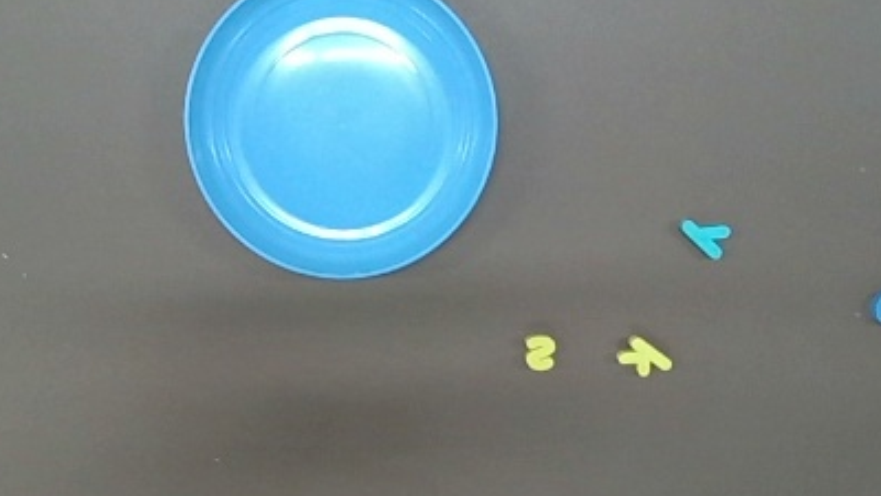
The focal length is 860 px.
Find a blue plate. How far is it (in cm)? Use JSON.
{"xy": [342, 124], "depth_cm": 55.6}
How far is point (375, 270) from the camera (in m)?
0.56
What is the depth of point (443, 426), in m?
0.60
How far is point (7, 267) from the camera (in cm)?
58.3
